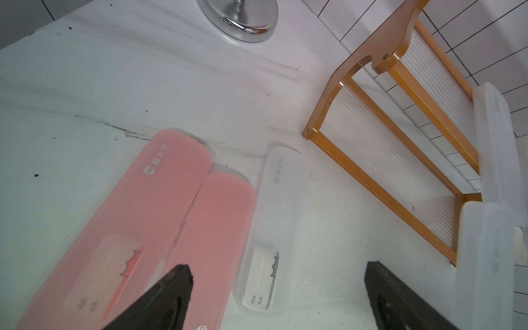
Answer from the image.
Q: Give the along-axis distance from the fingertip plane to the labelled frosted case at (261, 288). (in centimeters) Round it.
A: 9cm
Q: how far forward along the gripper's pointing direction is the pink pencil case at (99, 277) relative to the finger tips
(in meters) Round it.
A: 0.05m
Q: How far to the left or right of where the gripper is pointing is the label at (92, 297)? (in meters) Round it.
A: left by 0.17m
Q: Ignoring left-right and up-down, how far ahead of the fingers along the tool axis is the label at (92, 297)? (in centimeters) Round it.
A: 4cm
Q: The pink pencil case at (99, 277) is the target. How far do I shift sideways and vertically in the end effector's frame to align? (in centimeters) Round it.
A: left by 16cm, then down by 8cm
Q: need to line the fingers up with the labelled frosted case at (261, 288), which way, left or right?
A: left
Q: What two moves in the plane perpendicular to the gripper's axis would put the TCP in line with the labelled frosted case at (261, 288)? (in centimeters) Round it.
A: left by 1cm, then down by 16cm
